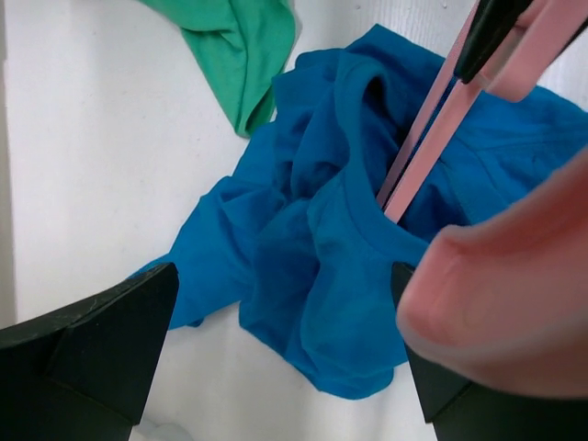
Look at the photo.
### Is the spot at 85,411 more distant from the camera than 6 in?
No.

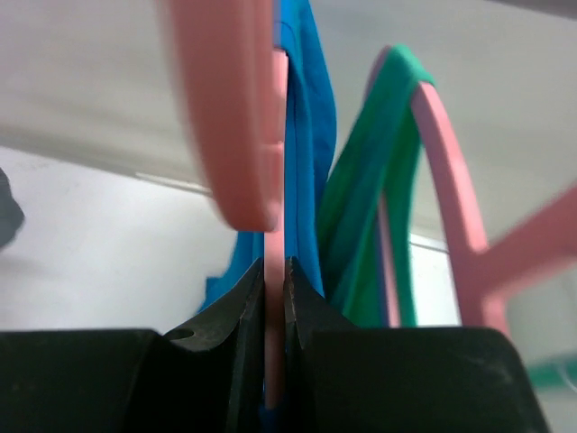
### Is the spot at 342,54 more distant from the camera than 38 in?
No.

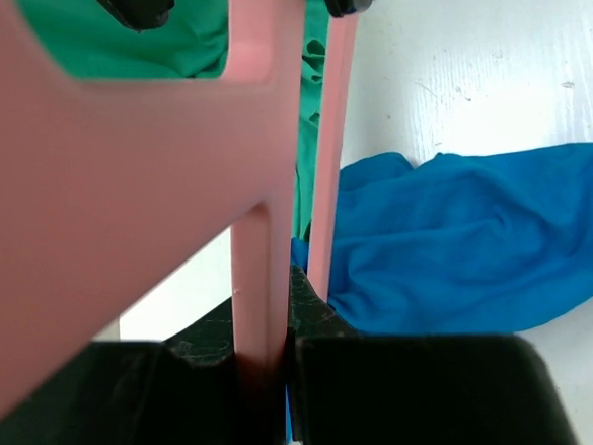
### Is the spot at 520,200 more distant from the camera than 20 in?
No.

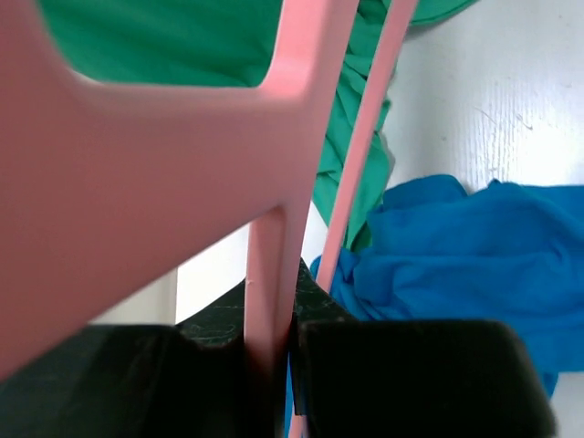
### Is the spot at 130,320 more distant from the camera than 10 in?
Yes.

